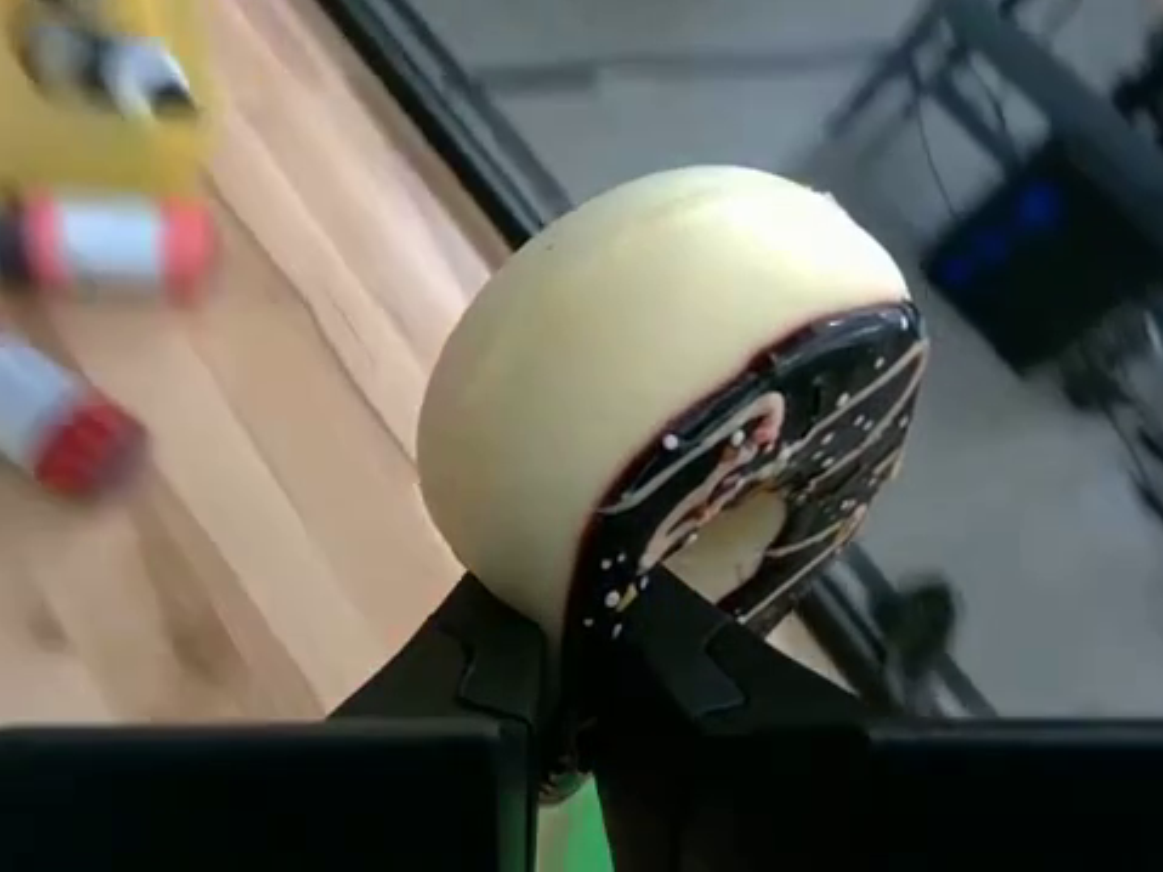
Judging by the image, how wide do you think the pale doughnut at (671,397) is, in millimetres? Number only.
55
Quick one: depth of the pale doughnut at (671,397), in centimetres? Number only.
7.4
